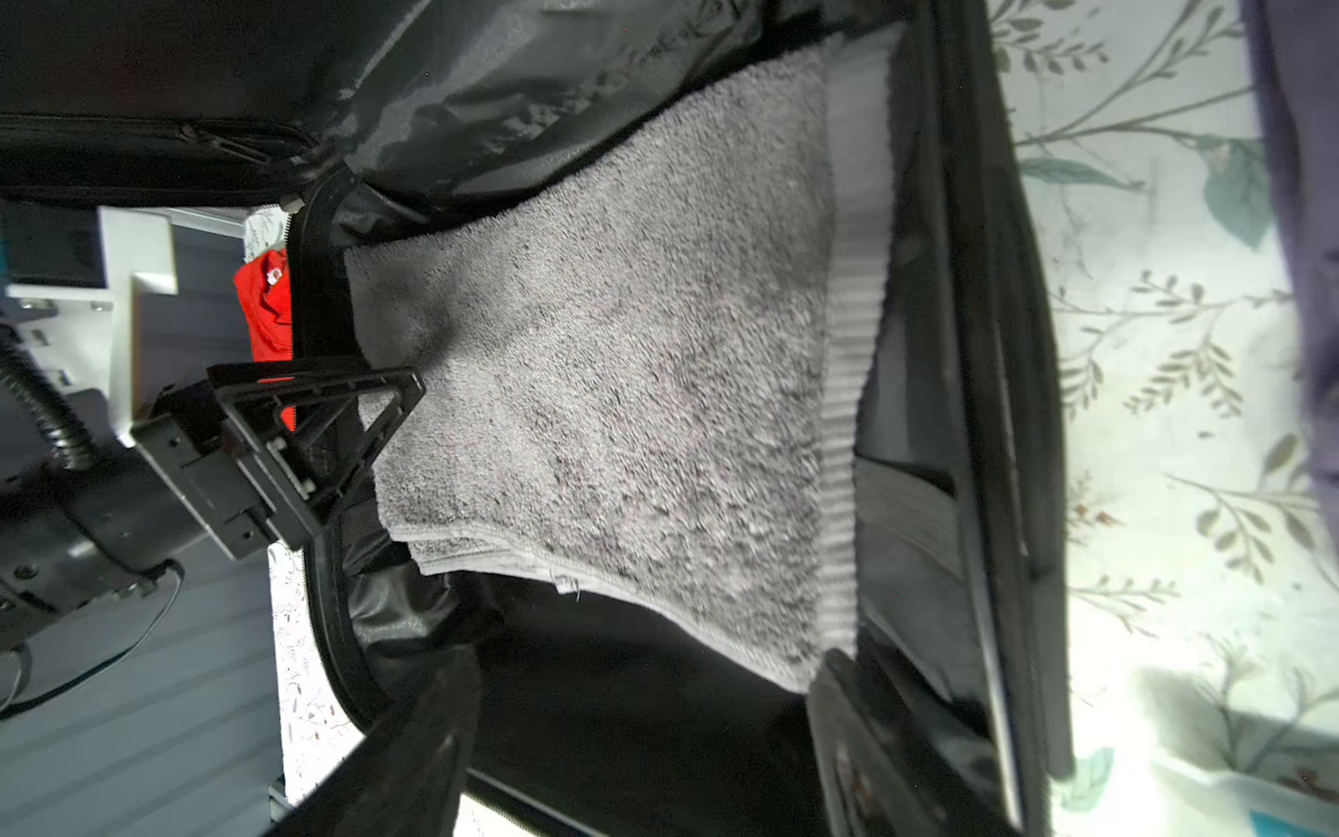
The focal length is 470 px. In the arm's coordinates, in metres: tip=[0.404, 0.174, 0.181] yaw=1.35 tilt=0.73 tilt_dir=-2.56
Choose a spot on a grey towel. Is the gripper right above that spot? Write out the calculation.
Grey towel: at (634, 333)
Spot straight below the gripper: (773, 562)
Gap right in the image ≈ -0.063 m
Gap up in the image ≈ 0.083 m
Image right, in the arm's axes = (cos(yaw), sin(yaw)) = (cos(1.35), sin(1.35)) = (0.219, 0.976)
Image up, in the arm's axes = (-sin(yaw), cos(yaw)) = (-0.976, 0.219)
Move = gap right × image right + gap up × image up = -0.063 × (0.219, 0.976) + 0.083 × (-0.976, 0.219) = (-0.095, -0.043) m
Goal = tip + move = (0.404, 0.174) + (-0.095, -0.043) = (0.309, 0.131) m
Distance to move = √((-0.095)² + (-0.043)²) = 0.104 m
Lined up (within 0.02 m)? 0.104 ≥ 0.02, so no
